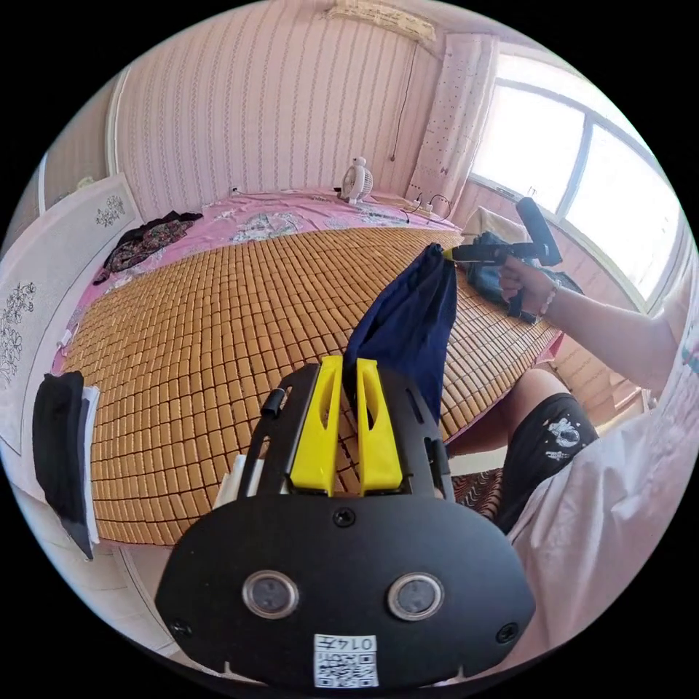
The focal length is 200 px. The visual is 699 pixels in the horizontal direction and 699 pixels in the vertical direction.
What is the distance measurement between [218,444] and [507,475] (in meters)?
0.483

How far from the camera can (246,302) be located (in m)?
0.430

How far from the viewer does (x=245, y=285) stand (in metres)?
0.470

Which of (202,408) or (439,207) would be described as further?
(439,207)

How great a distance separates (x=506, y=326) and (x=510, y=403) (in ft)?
0.837

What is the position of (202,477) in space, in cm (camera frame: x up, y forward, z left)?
(-17.2, 21.5, 21.5)

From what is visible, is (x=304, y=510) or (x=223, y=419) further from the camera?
(x=223, y=419)

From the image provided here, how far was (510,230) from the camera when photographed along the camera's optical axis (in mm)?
559

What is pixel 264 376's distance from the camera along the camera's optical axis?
32.5cm

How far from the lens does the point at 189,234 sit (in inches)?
26.92

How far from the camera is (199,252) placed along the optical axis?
0.578 metres

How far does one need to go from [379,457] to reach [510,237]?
3.019ft

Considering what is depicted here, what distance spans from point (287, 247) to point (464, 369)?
649 mm

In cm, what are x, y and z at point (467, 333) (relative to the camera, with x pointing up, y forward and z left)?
(5.7, 46.4, -28.6)

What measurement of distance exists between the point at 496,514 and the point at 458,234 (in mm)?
1321

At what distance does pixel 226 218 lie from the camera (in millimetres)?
808

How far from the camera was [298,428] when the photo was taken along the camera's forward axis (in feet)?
0.250

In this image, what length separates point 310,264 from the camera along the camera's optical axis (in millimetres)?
561

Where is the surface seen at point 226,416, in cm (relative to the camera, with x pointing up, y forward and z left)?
(-9.3, 27.4, 19.5)

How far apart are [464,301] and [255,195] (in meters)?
1.559

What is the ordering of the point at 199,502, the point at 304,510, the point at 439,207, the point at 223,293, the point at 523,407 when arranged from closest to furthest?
the point at 304,510, the point at 199,502, the point at 523,407, the point at 223,293, the point at 439,207

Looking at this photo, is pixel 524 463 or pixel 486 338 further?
pixel 486 338

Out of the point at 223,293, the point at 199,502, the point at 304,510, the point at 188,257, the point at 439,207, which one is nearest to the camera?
the point at 304,510
